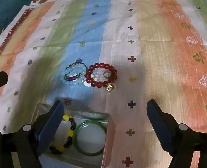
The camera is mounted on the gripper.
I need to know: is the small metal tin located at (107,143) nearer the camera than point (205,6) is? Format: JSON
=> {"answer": true}
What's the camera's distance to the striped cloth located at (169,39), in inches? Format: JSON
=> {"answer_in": 11.9}
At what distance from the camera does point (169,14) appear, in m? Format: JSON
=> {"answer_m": 0.355}
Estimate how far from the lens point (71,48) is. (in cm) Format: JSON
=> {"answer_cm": 35.8}
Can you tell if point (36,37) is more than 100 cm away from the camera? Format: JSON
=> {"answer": false}
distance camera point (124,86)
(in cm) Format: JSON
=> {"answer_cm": 26.7}
